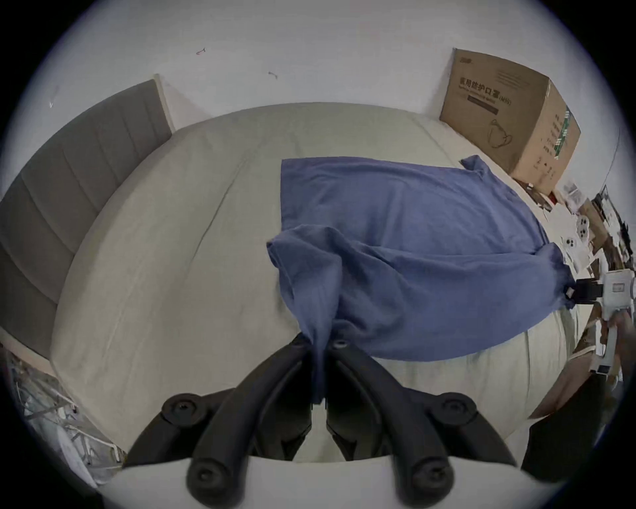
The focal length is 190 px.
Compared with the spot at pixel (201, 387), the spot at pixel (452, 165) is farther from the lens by 24 cm.
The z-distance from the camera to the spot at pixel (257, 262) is 21 cm.
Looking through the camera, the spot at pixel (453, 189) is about 29 cm away.
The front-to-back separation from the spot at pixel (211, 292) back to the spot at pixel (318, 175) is 12 cm.
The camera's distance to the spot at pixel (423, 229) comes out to 23 cm.
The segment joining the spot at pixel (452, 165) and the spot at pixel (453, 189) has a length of 16 cm.
